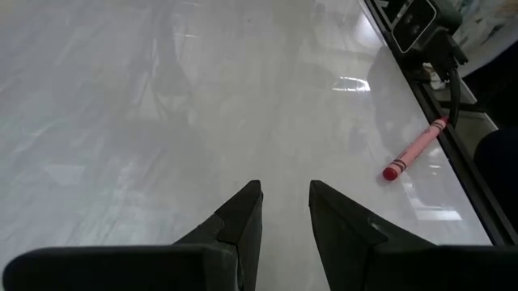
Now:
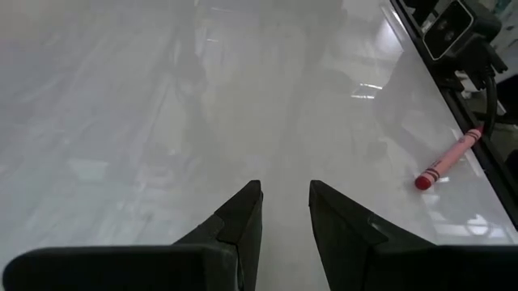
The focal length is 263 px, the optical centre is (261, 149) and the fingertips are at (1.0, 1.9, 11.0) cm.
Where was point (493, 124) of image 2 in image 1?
[457, 115]
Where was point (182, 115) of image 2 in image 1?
[162, 114]
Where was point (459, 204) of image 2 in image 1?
[425, 193]
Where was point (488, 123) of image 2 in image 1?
[453, 114]
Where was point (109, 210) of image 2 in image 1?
[89, 214]
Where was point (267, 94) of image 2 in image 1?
[248, 90]
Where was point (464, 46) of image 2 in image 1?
[429, 39]
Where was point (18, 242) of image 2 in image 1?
out of view
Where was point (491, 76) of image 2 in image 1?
[454, 68]
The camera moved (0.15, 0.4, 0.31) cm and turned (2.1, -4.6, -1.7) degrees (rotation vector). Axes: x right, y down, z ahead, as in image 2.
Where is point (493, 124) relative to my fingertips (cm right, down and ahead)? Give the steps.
Match in image 1: (457, 115)
Lens distortion: small
With the camera's turn undone = (457, 115) rotated by (-2.1, 4.6, 1.7) degrees = (492, 129)
Disparity in y = 129 − 124 = 5 px, too small to triangulate
Depth ≈ 20.8 cm
Right of the camera ≈ 18.6 cm
Down from the camera ≈ -2.0 cm
Offset = (right, down, depth) − fingertips = (18.6, -2.0, 20.8) − (1.0, 1.9, 11.0) = (17.6, -3.9, 9.8) cm
Between the fingers? no
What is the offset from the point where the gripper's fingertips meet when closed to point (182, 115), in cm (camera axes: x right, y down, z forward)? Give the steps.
Match in image 1: (162, 114)
Lens distortion: small
With the camera's turn undone = (162, 114) rotated by (-2.1, 4.6, 1.7) degrees = (187, 122)
Disparity in y = 122 − 115 = 7 px, too small to triangulate
Depth ≈ 17.2 cm
Right of the camera = (x − centre x) × depth / focal length = (182 − 261) × 17.2 / 263 = -5.2 cm
Down from the camera = (y − centre y) × depth / focal length = (115 − 149) × 17.2 / 263 = -2.2 cm
Offset = (right, down, depth) − fingertips = (-5.2, -2.2, 17.2) − (1.0, 1.9, 11.0) = (-6.2, -4.1, 6.2) cm
Between the fingers? no
